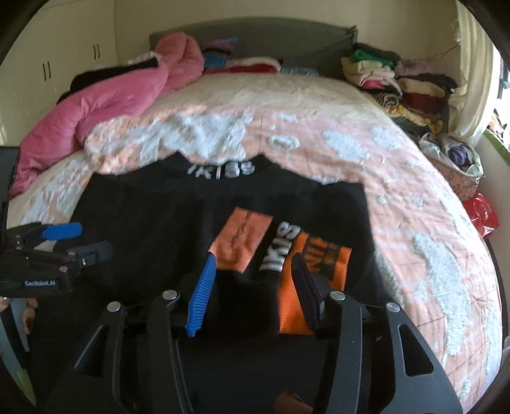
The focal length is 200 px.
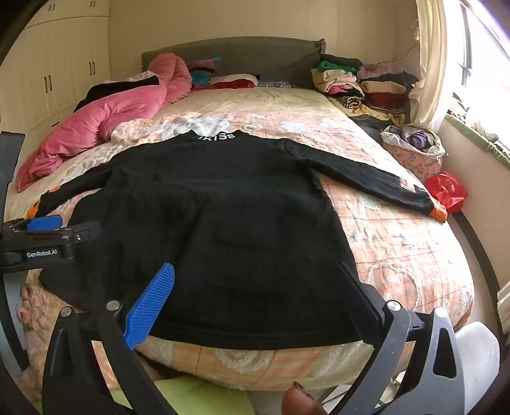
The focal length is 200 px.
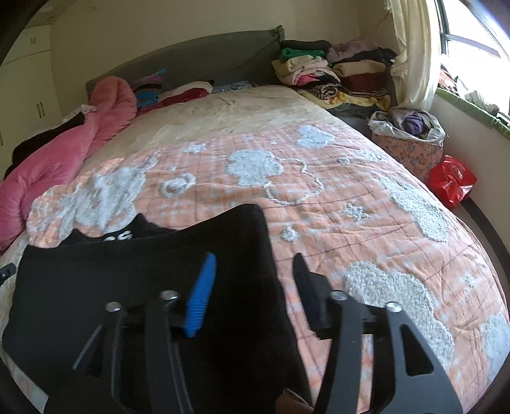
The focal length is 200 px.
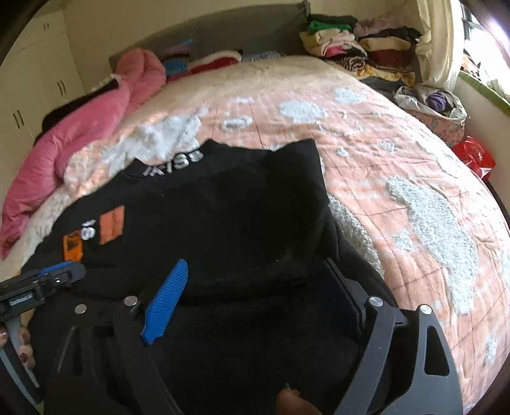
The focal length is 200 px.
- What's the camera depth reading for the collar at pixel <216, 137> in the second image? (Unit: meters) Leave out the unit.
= 0.461
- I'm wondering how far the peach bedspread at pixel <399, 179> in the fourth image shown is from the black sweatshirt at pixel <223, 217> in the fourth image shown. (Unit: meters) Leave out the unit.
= 0.210
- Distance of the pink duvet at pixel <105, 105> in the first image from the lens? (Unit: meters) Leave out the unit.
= 0.445
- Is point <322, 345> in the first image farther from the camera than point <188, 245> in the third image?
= No.
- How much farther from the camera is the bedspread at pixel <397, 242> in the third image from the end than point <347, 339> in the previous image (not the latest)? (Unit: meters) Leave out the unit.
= 0.175
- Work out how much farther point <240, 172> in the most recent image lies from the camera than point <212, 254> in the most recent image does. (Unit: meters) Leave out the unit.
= 0.062
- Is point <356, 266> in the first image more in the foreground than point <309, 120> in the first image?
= Yes.
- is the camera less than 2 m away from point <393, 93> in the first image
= Yes.
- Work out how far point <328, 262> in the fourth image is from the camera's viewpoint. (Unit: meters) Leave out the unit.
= 0.098
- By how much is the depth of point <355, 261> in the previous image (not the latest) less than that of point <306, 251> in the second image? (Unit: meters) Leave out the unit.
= 0.045
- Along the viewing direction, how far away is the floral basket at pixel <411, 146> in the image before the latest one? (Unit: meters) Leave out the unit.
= 0.826
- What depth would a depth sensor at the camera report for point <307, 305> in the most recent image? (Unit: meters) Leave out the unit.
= 0.116
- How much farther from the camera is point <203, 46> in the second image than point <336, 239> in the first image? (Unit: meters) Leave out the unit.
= 1.348
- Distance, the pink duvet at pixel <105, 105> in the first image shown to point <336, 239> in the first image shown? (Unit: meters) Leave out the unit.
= 0.738
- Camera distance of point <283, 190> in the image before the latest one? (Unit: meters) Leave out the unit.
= 0.263
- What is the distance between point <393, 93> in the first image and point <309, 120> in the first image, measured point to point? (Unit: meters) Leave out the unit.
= 1.161
